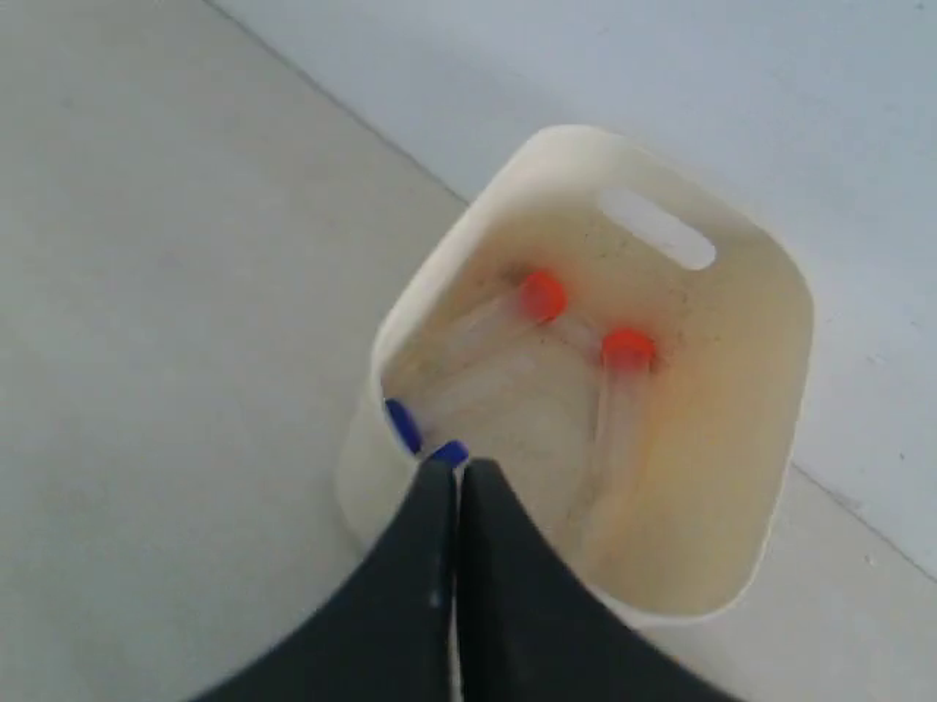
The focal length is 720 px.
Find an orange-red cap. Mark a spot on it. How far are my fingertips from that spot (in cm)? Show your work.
Where the fingertips would meet: pixel (463, 511), depth ≈ 12.0 cm
Orange-red cap: pixel (542, 291), depth ≈ 48.9 cm
Forward = object depth - fingertip depth = 48.9 - 12.0 = 36.9 cm
Right of the fingertips ≈ 5.2 cm
Down from the fingertips ≈ -5.1 cm
Total distance = sqrt(forward^2 + right^2 + down^2) = sqrt(36.9^2 + 5.2^2 + (-5.1)^2) = 37.6 cm
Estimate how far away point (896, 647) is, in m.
0.45
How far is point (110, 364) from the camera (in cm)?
38.6
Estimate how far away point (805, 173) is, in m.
0.38
